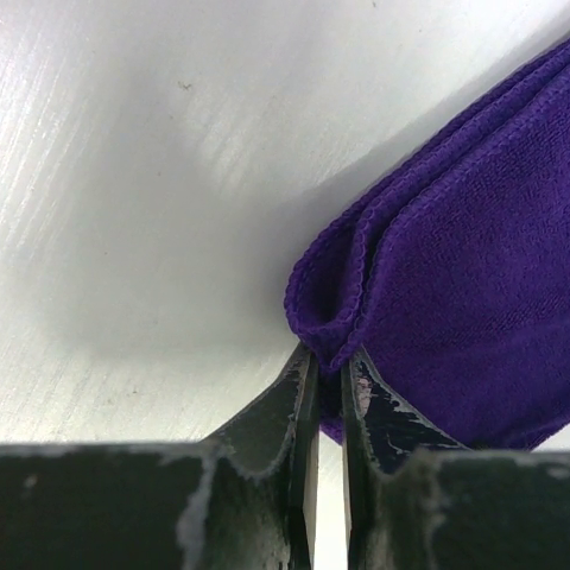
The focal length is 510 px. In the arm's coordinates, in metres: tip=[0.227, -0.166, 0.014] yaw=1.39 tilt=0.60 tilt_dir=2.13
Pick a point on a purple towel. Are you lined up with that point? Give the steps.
Purple towel: pixel (561, 226)
Where the gripper would land if it went straight down: (316, 335)
Error right in the image ≈ 0.085 m
Error up in the image ≈ 0.024 m
Image right, in the arm's axes = (cos(yaw), sin(yaw)) = (cos(1.39), sin(1.39)) = (0.180, 0.984)
Image up, in the arm's axes = (-sin(yaw), cos(yaw)) = (-0.984, 0.180)
Move = error right × image right + error up × image up = 0.085 × (0.180, 0.984) + 0.024 × (-0.984, 0.180) = (-0.008, 0.088) m
New position = tip + move = (0.227, -0.166) + (-0.008, 0.088) = (0.219, -0.078) m
Distance to move = √((-0.008)² + 0.088²) = 0.088 m
Lined up (within 0.02 m)? 0.088 ≥ 0.02, so no
